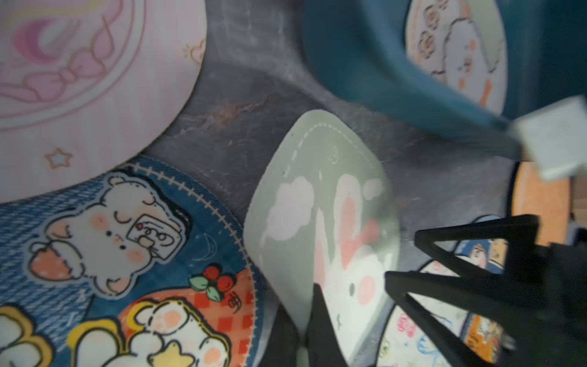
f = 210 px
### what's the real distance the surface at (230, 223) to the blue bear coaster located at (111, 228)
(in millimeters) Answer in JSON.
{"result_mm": 57}

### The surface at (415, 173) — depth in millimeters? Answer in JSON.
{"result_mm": 194}

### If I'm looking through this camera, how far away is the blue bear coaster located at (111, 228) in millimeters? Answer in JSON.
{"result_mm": 103}

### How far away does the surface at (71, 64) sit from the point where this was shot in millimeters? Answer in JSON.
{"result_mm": 93}

